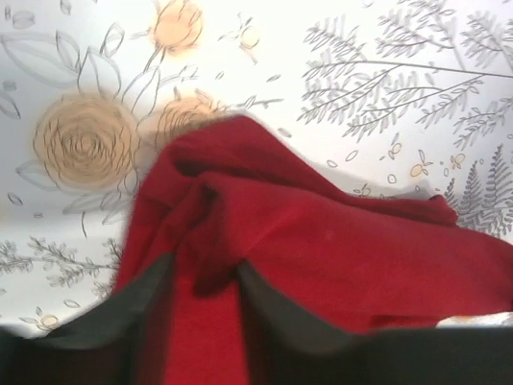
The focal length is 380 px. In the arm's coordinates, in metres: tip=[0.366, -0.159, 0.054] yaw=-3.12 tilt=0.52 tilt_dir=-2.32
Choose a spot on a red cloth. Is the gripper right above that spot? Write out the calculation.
Red cloth: pixel (227, 197)
Going straight down, the gripper lands at: (202, 263)
Offset right in the image: about 0.013 m
Offset up in the image: about 0.024 m
Image right, in the arm's axes = (cos(yaw), sin(yaw)) = (cos(-3.12), sin(-3.12)) = (-1.000, -0.022)
Image up, in the arm's axes = (-sin(yaw), cos(yaw)) = (0.022, -1.000)
Move = offset right * image right + offset up * image up = 0.013 * (-1.000, -0.022) + 0.024 * (0.022, -1.000) = (-0.012, -0.024) m
New position = tip + move = (0.366, -0.159) + (-0.012, -0.024) = (0.354, -0.183) m
Distance to move = sqrt((-0.012)^2 + (-0.024)^2) = 0.027 m
Lined up (within 0.02 m)? 0.027 >= 0.02, so no
